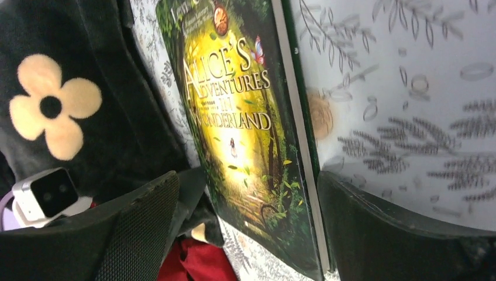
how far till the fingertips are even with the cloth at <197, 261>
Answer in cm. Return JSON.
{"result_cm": 1.9}
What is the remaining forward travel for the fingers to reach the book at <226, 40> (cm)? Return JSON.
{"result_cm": 7.2}
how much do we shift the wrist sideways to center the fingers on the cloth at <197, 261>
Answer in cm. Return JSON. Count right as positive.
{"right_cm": -7.5}
